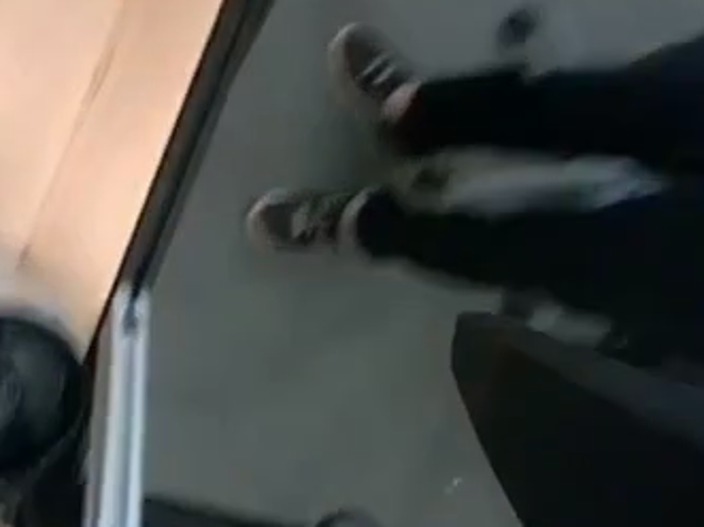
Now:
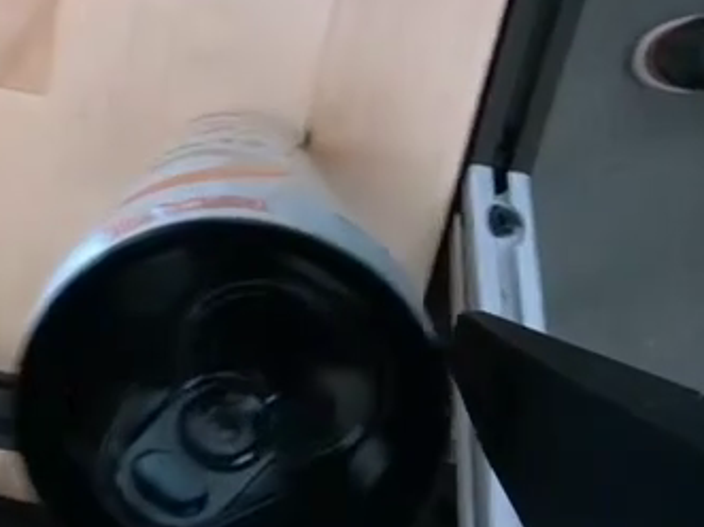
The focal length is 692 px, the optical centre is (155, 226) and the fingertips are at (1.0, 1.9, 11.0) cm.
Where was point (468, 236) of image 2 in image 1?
[111, 331]
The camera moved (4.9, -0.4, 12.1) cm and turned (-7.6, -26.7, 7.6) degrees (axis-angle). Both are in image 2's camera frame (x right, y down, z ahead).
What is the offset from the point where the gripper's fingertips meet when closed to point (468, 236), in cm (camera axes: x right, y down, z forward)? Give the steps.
Same point in image 1: (111, 331)
Lens distortion: small, but the parallax is too slight for a reliable depth
Depth ≈ 21.9 cm
Right of the camera = (x - centre x) × depth / focal length = (468 - 155) × 21.9 / 692 = 9.9 cm
Down from the camera = (y - centre y) × depth / focal length = (236 - 226) × 21.9 / 692 = 0.3 cm
From the fingertips = (right, down, depth) - fingertips = (9.9, 0.3, 21.9) - (1.0, 1.9, 11.0) = (8.9, -1.6, 10.9) cm
If I closed now, would that point be between the fingertips? no
